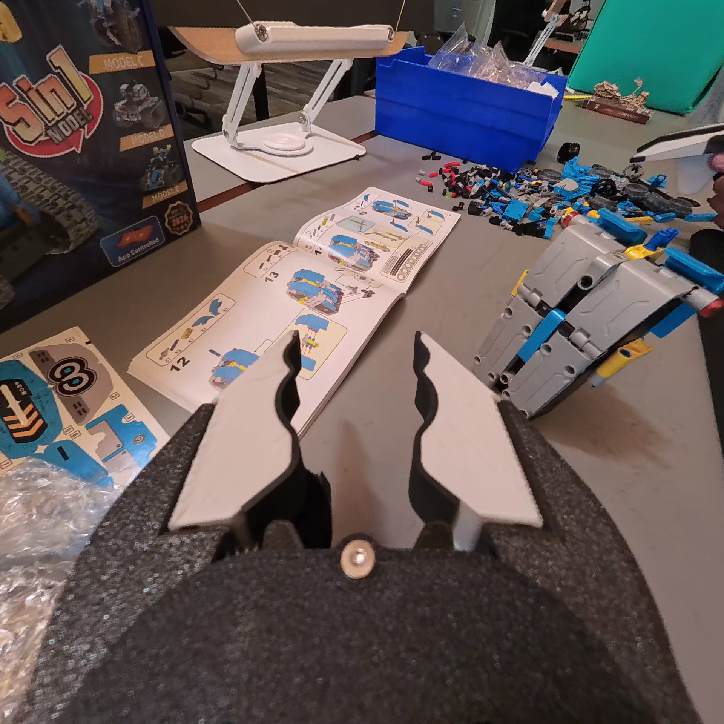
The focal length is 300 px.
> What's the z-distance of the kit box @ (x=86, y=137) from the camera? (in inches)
7.8
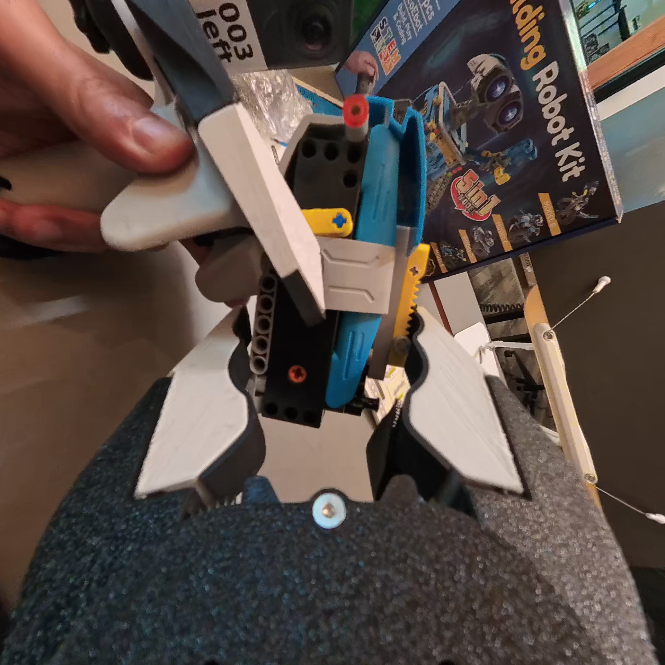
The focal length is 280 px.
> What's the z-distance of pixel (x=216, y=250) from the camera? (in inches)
5.9
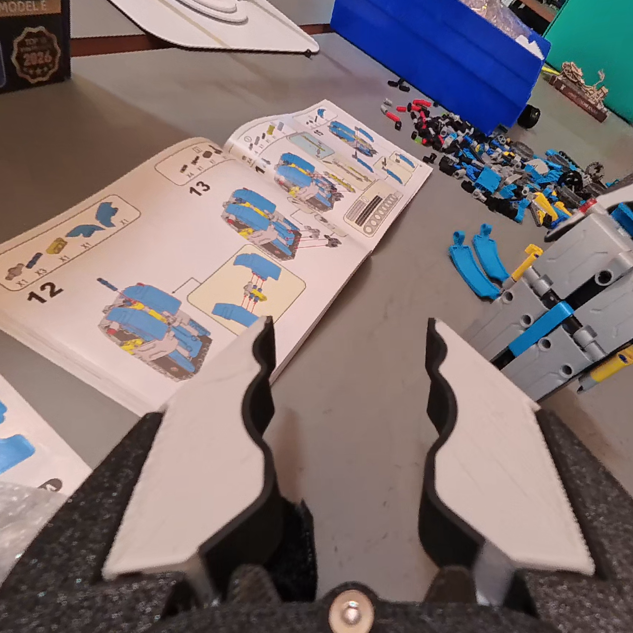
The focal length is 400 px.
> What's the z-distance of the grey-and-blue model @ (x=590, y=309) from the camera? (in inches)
6.7
